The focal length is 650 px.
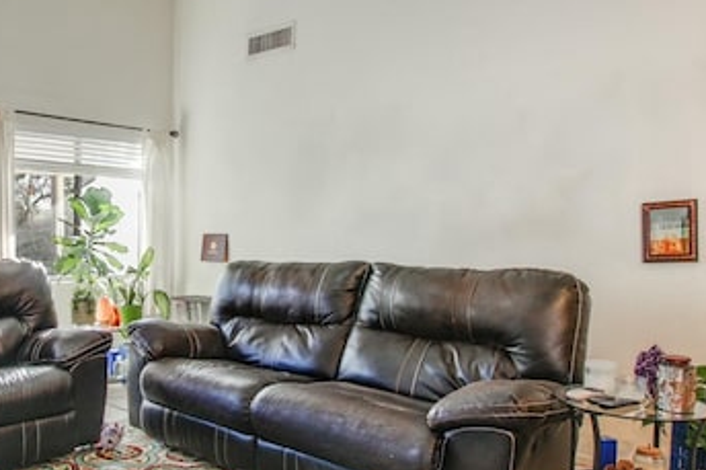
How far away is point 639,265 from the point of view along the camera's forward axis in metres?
3.40

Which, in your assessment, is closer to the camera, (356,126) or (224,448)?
(224,448)

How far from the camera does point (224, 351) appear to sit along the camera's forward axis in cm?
375

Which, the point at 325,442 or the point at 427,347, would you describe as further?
the point at 427,347

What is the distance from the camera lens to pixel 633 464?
111 inches

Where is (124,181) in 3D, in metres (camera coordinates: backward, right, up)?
(-5.36, -1.99, 0.46)

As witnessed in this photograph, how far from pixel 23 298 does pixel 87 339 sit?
0.56 metres

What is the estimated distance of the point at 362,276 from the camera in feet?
11.7

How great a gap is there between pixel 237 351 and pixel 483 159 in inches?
70.3

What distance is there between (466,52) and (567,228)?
117cm

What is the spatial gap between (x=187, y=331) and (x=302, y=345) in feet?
2.23

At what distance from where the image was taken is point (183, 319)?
526 cm

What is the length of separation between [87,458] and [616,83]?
10.7ft

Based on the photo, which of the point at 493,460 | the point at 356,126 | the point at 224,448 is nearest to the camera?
the point at 493,460

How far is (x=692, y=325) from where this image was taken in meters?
3.28

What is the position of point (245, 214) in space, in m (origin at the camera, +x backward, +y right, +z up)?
(-5.00, -0.86, 0.16)

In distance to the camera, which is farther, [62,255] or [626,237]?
[62,255]

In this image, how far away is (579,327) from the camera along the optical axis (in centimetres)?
288

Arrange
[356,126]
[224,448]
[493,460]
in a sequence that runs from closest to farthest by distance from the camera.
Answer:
[493,460]
[224,448]
[356,126]

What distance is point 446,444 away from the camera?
2.42 meters

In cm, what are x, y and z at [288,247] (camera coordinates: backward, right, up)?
(-472, -49, -9)

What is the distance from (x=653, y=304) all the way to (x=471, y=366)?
3.22 feet

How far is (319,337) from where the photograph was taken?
11.4 feet
